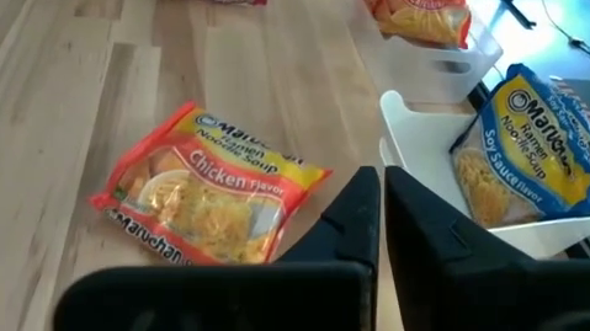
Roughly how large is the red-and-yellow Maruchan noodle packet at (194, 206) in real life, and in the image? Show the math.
Physical size ≈ 10.3 cm
Endpoints: (161, 254), (247, 134)
Apparent size = √((247 − 161)² + (254 − 134)²) = 148 px
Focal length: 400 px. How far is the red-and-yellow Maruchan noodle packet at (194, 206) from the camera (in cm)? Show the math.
Distance from the camera = focal length × physical size / apparent size = 400 × 10.3 / 148 = 27.8 cm
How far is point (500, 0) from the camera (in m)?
3.209
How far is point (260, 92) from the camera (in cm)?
41.3
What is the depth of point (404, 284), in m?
0.083
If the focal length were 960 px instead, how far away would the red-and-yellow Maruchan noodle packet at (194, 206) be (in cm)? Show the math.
Distance from the camera = focal length × physical size / apparent size = 960 × 10.3 / 148 = 66.8 cm
